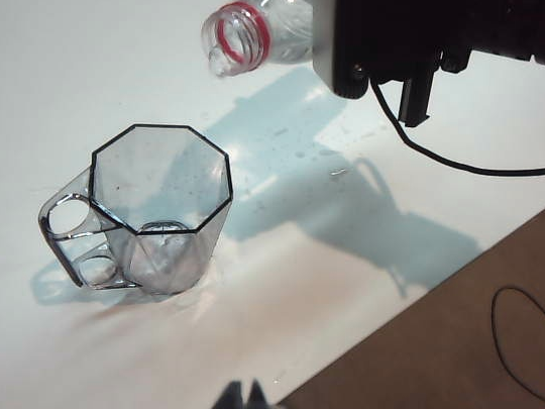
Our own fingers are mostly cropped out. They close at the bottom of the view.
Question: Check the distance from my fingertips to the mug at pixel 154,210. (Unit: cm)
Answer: approximately 28.5 centimeters

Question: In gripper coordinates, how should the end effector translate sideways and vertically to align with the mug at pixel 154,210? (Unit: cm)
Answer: left 9.9 centimeters, down 9.1 centimeters

